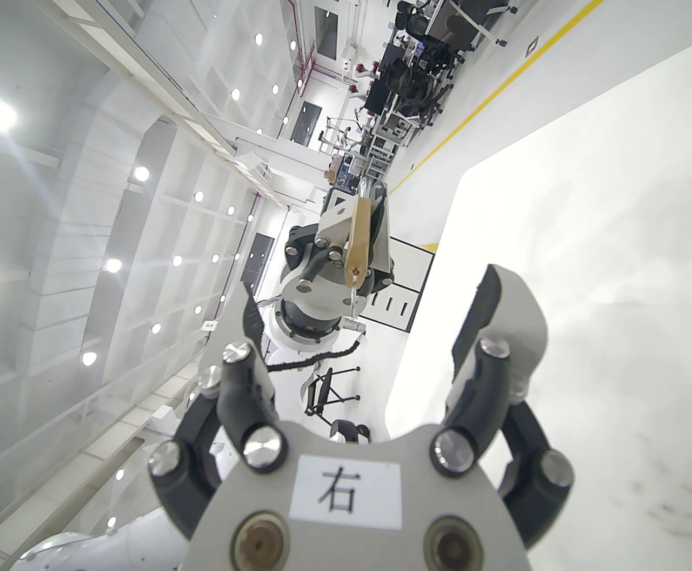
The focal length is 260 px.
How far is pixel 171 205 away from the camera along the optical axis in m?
4.365

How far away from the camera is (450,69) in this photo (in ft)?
12.719

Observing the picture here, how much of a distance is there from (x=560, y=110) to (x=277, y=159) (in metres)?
5.091

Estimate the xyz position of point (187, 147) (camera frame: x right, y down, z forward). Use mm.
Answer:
(-2990, -2159, 4369)

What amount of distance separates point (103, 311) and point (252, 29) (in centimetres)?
545.6

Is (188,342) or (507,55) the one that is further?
(188,342)

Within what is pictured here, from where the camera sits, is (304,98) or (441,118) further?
(304,98)

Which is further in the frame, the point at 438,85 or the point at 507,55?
the point at 438,85

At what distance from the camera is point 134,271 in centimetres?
402.2

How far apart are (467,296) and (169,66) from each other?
4969 mm

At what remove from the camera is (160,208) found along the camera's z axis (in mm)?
4169

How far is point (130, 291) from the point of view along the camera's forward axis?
4.054 metres

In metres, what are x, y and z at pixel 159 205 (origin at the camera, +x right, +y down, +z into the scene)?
(-3.323, -1.079, 4.132)

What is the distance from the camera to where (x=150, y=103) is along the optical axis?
330.9cm

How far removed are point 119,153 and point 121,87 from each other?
794 millimetres

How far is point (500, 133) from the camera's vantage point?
1949 millimetres

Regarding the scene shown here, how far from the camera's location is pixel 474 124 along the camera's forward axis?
251.2cm
